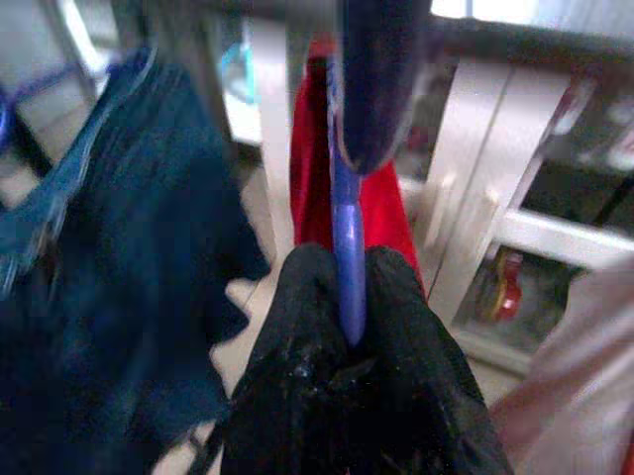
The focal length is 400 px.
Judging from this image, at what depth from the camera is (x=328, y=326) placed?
6.8 cm

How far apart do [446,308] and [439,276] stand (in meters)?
0.098

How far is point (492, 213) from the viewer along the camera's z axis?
0.581m

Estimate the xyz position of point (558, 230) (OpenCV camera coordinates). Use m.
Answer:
(0.355, -0.003, 0.586)

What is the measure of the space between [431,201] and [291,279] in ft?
1.891

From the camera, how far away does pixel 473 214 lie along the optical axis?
60.1 centimetres

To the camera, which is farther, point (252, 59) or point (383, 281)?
point (252, 59)

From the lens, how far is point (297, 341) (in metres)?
0.063

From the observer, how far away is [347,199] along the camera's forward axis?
0.074 meters

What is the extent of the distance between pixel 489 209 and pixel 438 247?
0.125 m

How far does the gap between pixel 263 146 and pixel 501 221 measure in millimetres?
411

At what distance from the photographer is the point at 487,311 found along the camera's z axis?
2.850 feet

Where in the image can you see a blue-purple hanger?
(346, 213)

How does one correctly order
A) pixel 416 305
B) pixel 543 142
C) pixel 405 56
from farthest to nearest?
pixel 543 142 → pixel 416 305 → pixel 405 56

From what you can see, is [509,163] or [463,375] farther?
[509,163]

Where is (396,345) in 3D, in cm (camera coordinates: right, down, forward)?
(1.3, 1.9, 6.6)

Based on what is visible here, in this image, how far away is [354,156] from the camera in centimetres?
6.3

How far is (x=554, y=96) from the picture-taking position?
44.3 cm
